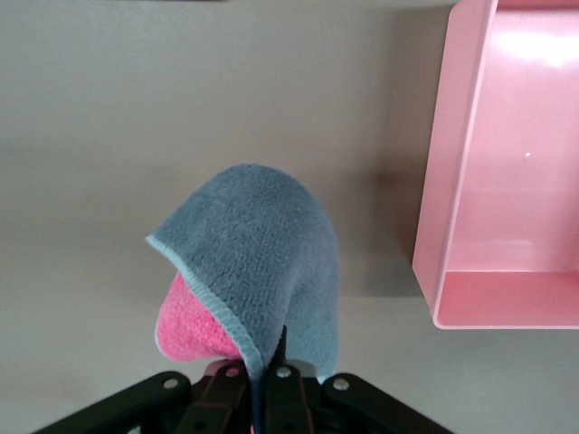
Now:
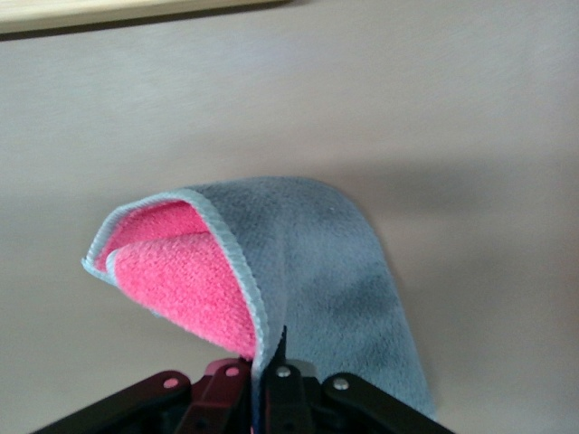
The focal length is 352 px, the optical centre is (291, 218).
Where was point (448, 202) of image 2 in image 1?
[288, 110]
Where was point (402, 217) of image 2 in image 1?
[265, 115]
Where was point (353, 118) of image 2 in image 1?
[243, 61]
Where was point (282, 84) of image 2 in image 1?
[209, 39]
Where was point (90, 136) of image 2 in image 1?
[111, 53]
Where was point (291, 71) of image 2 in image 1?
[213, 33]
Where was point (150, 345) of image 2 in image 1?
[134, 171]
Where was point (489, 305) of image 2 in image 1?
[309, 168]
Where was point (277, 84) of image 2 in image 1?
[206, 39]
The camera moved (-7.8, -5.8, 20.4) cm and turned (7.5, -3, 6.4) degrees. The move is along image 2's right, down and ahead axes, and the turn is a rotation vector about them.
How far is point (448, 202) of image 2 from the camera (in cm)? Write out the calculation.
In image 1: (288, 110)
Lens distortion: small
Corrected for the turn = (288, 110) rotated by (-7.5, 3, -6.4) degrees = (297, 159)
Shift in x = 297 - 448 = -151 px
Pixels from centre = 297 - 291 = 6 px
Depth = (focal length * move right - pixels from centre * move ahead) / shift = (352 * (-7.8) - 6 * 20.4) / (-151) = (-2745.6 - 122.4) / (-151) = -2868 / (-151) = 19.0 cm
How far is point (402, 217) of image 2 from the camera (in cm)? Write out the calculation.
In image 1: (265, 115)
Lens distortion: small
Corrected for the turn = (265, 115) rotated by (-7.5, 3, -6.4) degrees = (276, 166)
Shift in x = 276 - 402 = -126 px
Pixels from centre = 276 - 291 = -15 px
Depth = (focal length * move right - pixels from centre * move ahead) / shift = (352 * (-7.8) - (-15) * 20.4) / (-126) = (-2745.6 - (-306)) / (-126) = -2439.6 / (-126) = 19.4 cm
